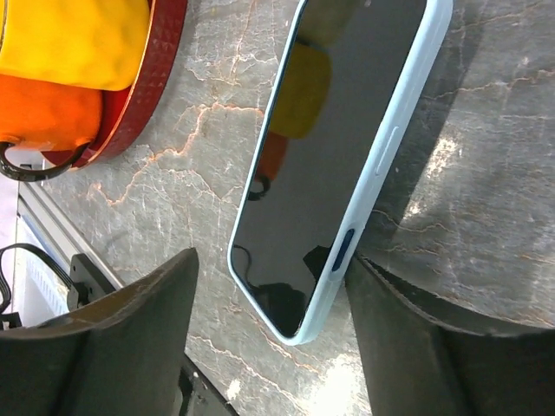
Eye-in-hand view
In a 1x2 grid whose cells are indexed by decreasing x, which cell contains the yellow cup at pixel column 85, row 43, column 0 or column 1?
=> Column 1.
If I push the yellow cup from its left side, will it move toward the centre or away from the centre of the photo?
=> Toward the centre.
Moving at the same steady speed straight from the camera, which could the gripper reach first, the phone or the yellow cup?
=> The phone.
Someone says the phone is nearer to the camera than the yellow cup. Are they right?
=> Yes.
